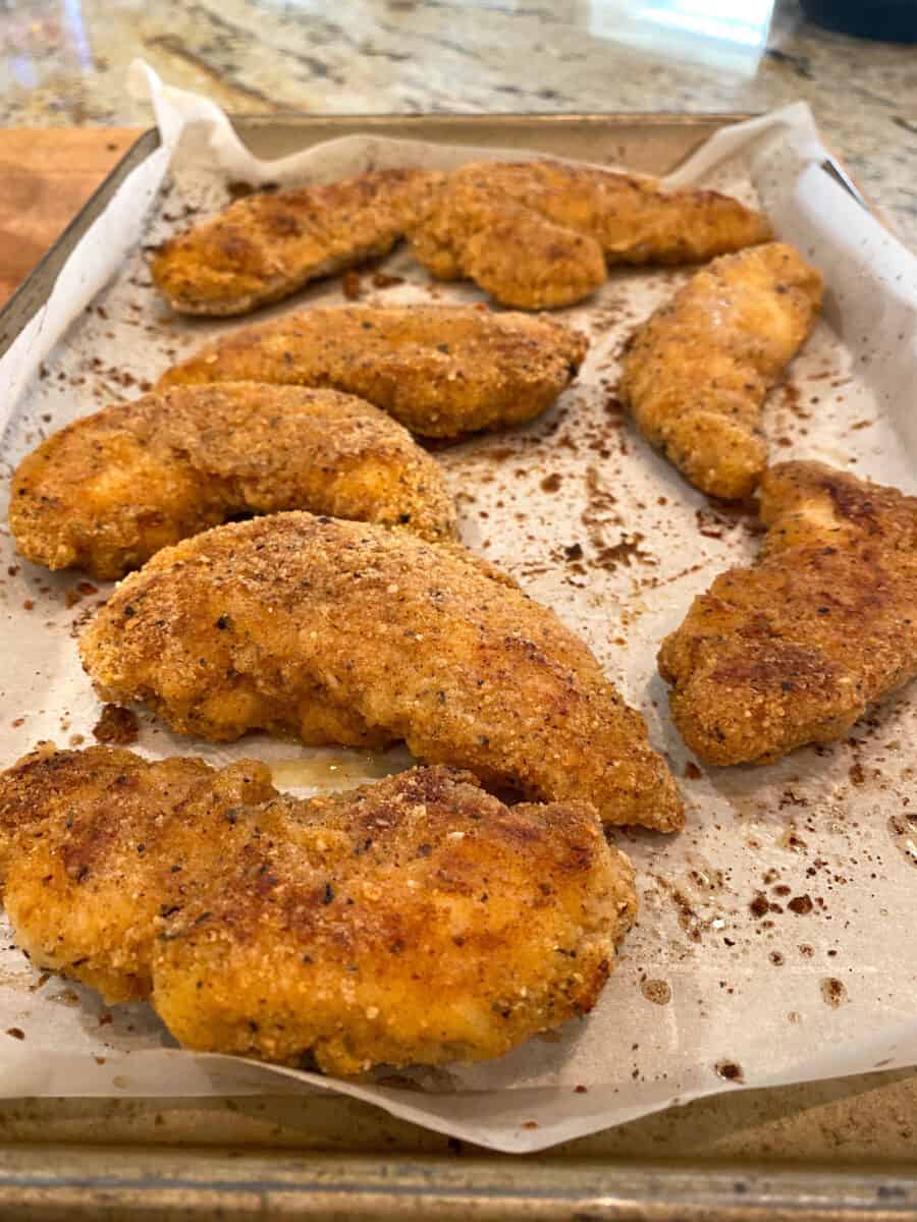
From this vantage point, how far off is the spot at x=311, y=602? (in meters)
It's 0.291 m away.
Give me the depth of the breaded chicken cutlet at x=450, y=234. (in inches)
It's roughly 16.3 in from the lens.
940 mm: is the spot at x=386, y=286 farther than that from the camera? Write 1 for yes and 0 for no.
0
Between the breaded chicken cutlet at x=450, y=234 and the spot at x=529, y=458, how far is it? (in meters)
Just about 0.094 m.
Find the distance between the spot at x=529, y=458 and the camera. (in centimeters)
The camera is 36.0 cm from the spot at x=529, y=458.
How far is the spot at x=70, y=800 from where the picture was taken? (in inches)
Close to 10.4 in.
